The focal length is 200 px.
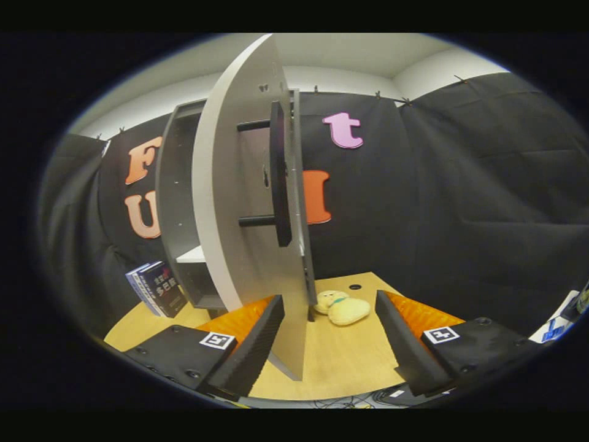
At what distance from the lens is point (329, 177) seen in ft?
3.226

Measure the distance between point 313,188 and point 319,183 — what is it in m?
0.039

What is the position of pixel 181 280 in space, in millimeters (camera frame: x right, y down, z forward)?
(-351, 197, 520)

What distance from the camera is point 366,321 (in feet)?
1.779

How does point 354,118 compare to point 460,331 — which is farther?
point 354,118

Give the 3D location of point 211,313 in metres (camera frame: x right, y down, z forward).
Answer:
(-0.322, 0.381, 0.630)

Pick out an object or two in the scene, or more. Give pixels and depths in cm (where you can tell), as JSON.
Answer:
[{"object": "wooden table", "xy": [340, 362]}, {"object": "white shelf", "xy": [193, 254], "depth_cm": 56.8}, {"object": "yellow plush toy", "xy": [343, 307], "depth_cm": 57.2}, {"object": "grey cabinet", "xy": [178, 202], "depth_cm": 57.7}]

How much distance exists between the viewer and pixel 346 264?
1.019 metres

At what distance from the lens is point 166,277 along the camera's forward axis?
654 mm

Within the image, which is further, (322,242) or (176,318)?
(322,242)

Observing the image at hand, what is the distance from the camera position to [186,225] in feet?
2.053

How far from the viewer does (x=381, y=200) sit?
3.187 ft

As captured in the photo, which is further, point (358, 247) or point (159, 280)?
point (358, 247)

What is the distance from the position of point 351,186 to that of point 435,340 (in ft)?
3.226

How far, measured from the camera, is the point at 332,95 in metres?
0.979

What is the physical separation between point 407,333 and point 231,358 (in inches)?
3.50

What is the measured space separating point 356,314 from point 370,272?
1.682 feet

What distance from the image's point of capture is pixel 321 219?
0.989m
